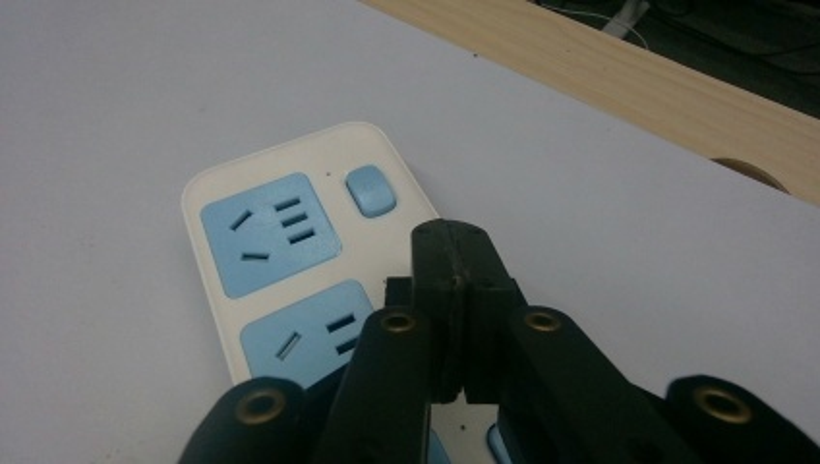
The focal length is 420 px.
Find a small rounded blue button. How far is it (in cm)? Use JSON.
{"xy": [370, 190], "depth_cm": 13.0}
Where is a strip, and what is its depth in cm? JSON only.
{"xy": [291, 261], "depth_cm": 11.9}
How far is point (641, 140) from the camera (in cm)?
19.1
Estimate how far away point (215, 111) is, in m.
0.188
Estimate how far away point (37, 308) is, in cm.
13.8
